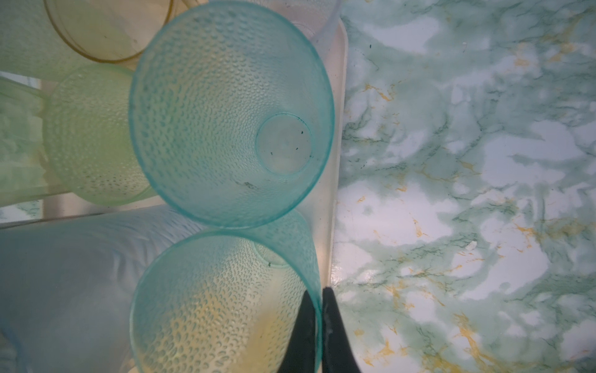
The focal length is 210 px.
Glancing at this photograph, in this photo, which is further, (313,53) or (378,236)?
(378,236)

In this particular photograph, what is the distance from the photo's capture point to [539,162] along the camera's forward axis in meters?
0.190

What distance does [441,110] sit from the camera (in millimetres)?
189

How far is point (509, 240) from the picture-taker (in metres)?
0.195

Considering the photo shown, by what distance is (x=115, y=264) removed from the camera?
0.304 feet

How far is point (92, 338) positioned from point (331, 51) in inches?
8.41

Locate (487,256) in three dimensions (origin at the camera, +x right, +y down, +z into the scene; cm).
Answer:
(16.2, 6.7, 19.7)

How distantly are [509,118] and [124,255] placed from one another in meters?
0.293

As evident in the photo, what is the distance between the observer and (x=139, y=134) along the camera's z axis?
0.253 ft

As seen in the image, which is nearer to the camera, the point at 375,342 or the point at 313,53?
the point at 313,53

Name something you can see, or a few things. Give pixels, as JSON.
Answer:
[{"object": "teal dimpled glass", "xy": [226, 307]}]

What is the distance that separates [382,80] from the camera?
7.41 inches

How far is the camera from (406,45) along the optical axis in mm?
186

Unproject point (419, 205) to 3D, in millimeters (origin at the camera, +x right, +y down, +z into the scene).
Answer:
(98, 22, 195)

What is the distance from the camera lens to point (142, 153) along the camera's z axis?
0.077 m

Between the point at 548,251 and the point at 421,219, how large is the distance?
12.3cm

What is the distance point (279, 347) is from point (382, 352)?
0.148 m
